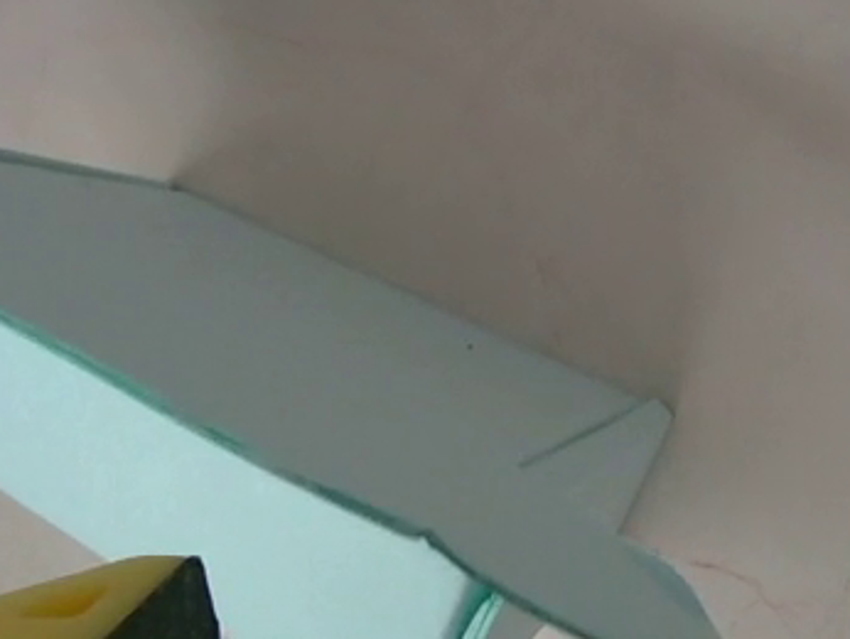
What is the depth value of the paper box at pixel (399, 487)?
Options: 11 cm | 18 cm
11 cm

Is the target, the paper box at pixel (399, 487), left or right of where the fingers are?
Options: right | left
left

